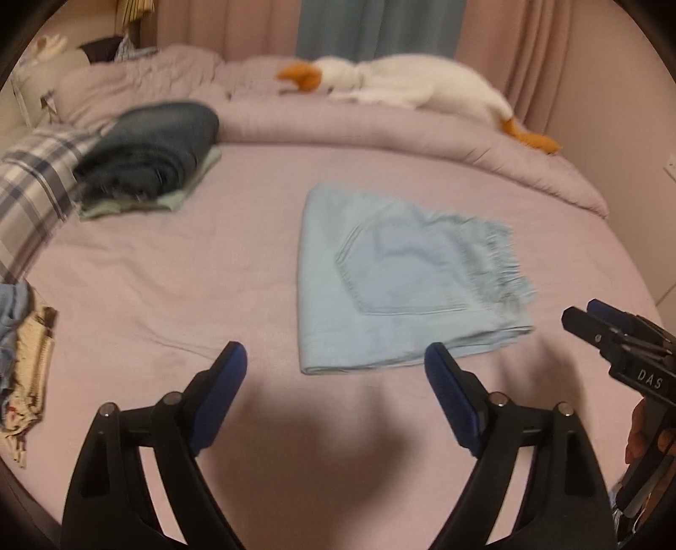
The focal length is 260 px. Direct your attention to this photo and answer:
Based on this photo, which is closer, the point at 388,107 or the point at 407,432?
the point at 407,432

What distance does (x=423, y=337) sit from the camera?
19.8 cm

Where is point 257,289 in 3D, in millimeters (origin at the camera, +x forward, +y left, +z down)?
(230, 71, 9)

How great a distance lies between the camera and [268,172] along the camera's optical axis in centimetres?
35.8

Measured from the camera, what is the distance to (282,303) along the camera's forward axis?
0.223m

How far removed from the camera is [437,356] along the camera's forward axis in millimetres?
99

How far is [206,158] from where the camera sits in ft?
1.133

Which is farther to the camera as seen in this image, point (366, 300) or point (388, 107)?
point (388, 107)

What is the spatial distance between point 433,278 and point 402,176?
0.751 feet

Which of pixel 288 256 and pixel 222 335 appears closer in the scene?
pixel 222 335

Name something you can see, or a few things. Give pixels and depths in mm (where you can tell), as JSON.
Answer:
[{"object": "rolled duvet", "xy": [380, 127], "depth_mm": 415}, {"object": "light blue pants", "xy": [397, 279], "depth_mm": 227}, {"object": "folded dark blue garment", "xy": [152, 144], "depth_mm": 240}, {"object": "white plush goose", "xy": [406, 85], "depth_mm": 484}, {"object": "plaid cloth", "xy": [30, 186]}]

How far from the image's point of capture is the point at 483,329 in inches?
7.81

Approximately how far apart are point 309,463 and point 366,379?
0.252 ft

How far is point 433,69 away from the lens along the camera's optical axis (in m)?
0.467

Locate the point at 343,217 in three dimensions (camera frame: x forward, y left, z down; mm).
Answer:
(261, -8, -63)

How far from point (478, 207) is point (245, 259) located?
350 millimetres

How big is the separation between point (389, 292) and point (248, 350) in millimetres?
126

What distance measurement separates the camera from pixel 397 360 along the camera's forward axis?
0.193 m
